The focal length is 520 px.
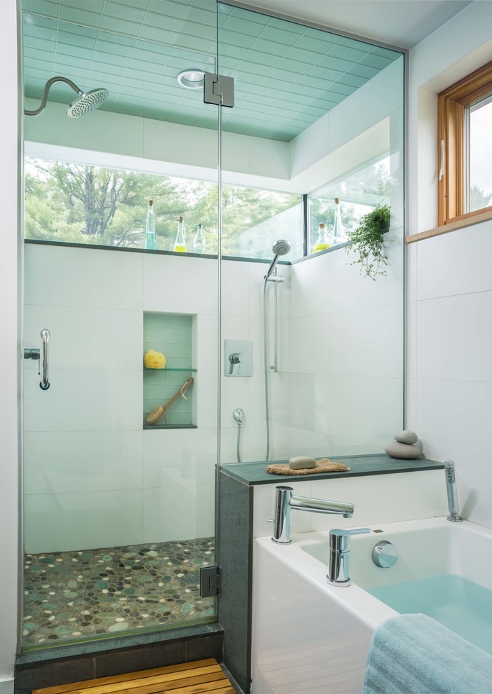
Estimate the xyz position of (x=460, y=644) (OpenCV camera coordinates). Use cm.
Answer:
(45, 63, 111)

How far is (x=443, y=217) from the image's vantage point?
2471mm

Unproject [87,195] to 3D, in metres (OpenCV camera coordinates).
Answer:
(-0.60, -0.57, 1.98)

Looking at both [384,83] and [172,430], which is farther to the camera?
[384,83]

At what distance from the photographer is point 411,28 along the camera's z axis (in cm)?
240

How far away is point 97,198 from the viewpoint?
6.52ft

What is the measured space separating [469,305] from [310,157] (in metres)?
0.94

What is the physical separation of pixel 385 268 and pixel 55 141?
1.54 metres

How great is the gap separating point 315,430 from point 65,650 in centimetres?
128

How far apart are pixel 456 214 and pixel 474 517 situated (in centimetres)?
135

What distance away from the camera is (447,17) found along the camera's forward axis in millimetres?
2309

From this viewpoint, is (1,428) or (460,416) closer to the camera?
(1,428)

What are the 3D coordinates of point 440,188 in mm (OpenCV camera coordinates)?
(924, -751, 2494)

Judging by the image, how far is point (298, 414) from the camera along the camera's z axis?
2262 mm

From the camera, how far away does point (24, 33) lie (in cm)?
192

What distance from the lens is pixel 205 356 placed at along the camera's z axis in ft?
7.00

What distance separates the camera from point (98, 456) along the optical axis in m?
2.00

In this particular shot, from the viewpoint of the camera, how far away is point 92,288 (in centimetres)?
199

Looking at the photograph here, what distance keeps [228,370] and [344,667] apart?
114cm

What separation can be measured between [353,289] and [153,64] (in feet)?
4.18

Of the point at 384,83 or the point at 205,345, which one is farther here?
the point at 384,83
